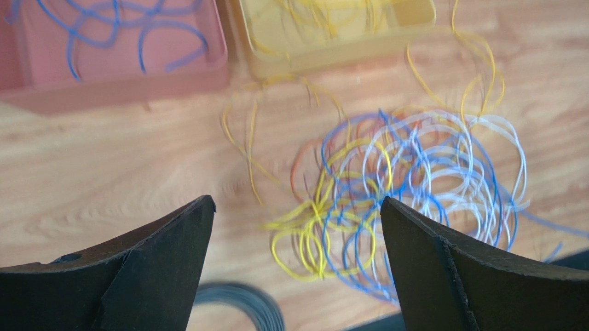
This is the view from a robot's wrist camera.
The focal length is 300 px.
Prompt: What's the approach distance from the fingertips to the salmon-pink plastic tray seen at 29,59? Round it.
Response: The along-axis distance from the fingertips to the salmon-pink plastic tray seen at 29,59 works out to 0.16 meters.

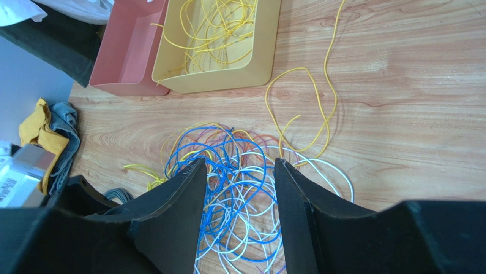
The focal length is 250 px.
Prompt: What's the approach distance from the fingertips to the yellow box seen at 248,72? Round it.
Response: The along-axis distance from the fingertips to the yellow box seen at 248,72 works out to 0.17 meters.

